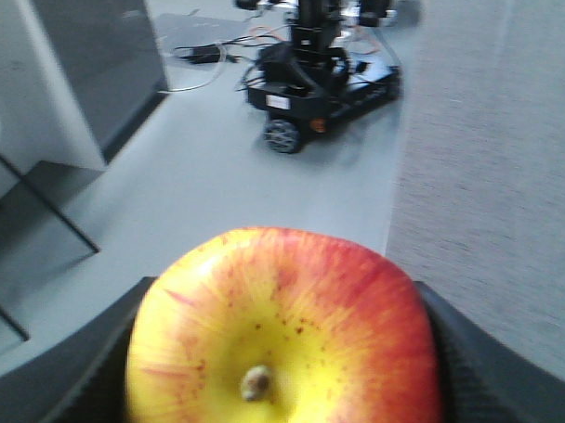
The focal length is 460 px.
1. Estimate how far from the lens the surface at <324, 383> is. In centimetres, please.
8.7 cm
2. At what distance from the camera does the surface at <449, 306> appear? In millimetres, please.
103 mm
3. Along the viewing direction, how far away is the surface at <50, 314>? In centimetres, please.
144.5 cm
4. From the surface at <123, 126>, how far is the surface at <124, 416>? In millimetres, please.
2095 mm
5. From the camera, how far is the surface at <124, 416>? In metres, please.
0.087 m
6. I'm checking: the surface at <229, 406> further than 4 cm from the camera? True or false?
true
